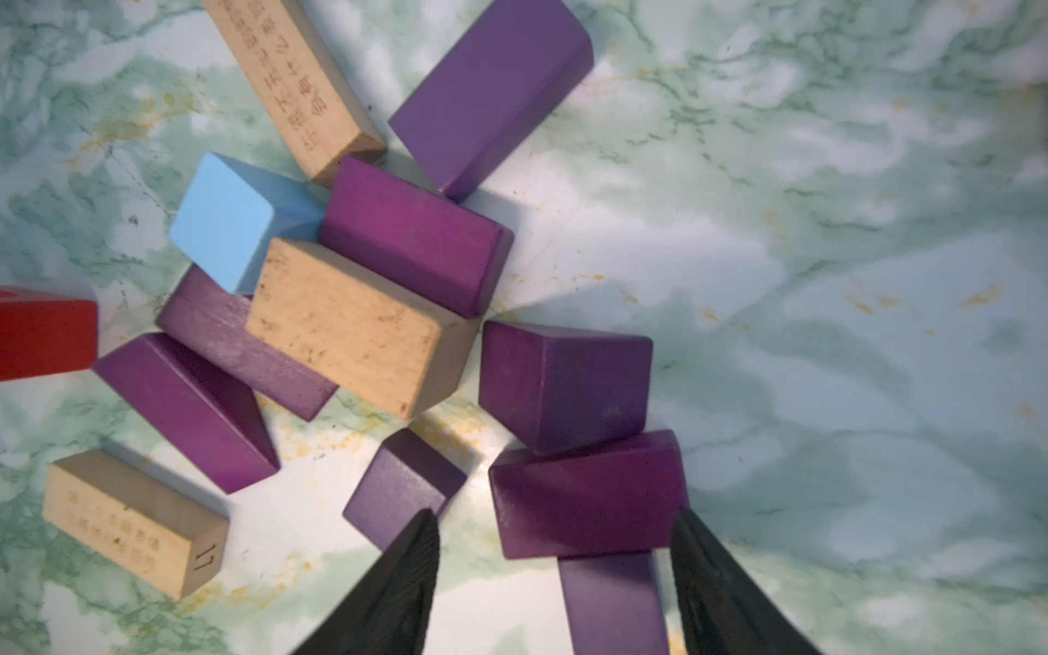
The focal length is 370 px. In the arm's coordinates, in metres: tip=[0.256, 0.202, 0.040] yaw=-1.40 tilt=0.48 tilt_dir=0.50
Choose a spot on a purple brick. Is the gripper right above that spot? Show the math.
Purple brick: at (518, 60)
Spot straight below the gripper: (555, 499)
Offset right in the picture ≈ -0.011 m
Offset up in the picture ≈ 0.123 m
Picture right, in the arm's axes = (cos(yaw), sin(yaw)) = (cos(-1.40), sin(-1.40)) = (0.170, -0.985)
Picture up, in the arm's axes = (-sin(yaw), cos(yaw)) = (0.985, 0.170)
Move = offset right × picture right + offset up × picture up = -0.011 × (0.170, -0.985) + 0.123 × (0.985, 0.170) = (0.119, 0.032) m
Goal = tip + move = (0.256, 0.202) + (0.119, 0.032) = (0.375, 0.234) m
Length of the move = √(0.119² + 0.032²) = 0.123 m
Lined up (within 0.02 m)? 0.123 ≥ 0.02, so no
